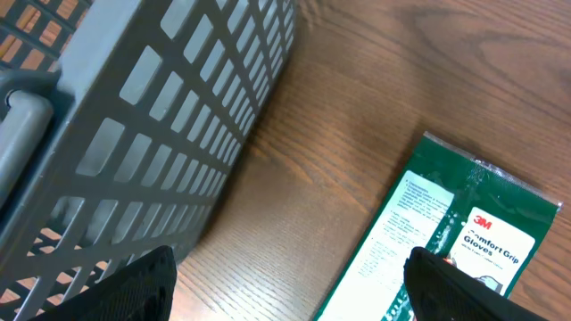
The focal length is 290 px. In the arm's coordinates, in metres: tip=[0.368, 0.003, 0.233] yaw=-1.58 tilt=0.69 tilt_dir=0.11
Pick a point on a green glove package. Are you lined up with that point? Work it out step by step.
Green glove package: at (460, 209)
Where the gripper would land, going straight down: (307, 239)
Error right in the image ≈ 0.151 m
Error up in the image ≈ 0.030 m
Image right, in the arm's axes = (cos(yaw), sin(yaw)) = (cos(-1.58), sin(-1.58)) = (-0.009, -1.000)
Image up, in the arm's axes = (-sin(yaw), cos(yaw)) = (1.000, -0.009)
Move = error right × image right + error up × image up = 0.151 × (-0.009, -1.000) + 0.030 × (1.000, -0.009) = (0.029, -0.151) m
New position = tip + move = (0.368, 0.003) + (0.029, -0.151) = (0.397, -0.148) m
Distance to move = √(0.029² + (-0.151)²) = 0.154 m
Lined up (within 0.02 m)? 0.154 ≥ 0.02, so no
